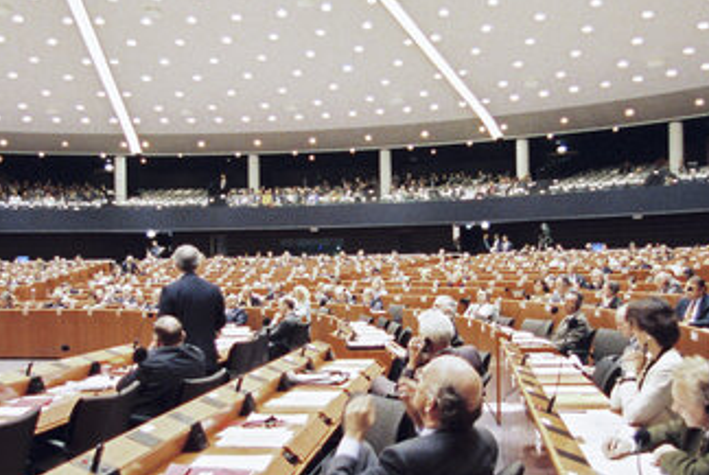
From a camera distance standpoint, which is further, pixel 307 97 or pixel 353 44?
pixel 307 97

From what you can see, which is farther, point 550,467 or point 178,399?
point 178,399

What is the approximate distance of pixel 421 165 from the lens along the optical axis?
30.7 m

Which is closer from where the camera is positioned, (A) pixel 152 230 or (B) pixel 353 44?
(B) pixel 353 44

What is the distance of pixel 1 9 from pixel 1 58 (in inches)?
110

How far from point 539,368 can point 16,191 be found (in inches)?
1138

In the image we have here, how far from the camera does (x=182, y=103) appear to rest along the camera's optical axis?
2434cm

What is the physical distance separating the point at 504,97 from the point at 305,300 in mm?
16837

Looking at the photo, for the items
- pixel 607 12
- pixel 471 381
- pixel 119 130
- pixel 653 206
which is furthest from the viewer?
pixel 119 130

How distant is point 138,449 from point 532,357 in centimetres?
311

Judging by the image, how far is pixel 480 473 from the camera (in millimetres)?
2194

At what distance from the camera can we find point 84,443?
343cm

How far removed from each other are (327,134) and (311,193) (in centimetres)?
282

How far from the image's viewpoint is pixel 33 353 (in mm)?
10534

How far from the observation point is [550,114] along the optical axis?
80.9 ft

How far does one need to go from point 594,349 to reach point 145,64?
1846cm

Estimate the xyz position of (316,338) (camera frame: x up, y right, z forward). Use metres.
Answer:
(-1.18, -0.44, 7.91)

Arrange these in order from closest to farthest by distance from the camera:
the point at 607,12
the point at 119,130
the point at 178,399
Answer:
the point at 178,399 < the point at 607,12 < the point at 119,130

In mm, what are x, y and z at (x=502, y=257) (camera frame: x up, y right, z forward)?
(-629, 4129, 19625)

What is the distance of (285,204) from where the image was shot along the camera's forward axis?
1074 inches

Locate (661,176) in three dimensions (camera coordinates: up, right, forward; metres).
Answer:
(1.78, 9.39, 21.65)

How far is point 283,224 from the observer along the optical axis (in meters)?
26.9

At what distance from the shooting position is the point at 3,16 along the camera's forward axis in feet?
59.0
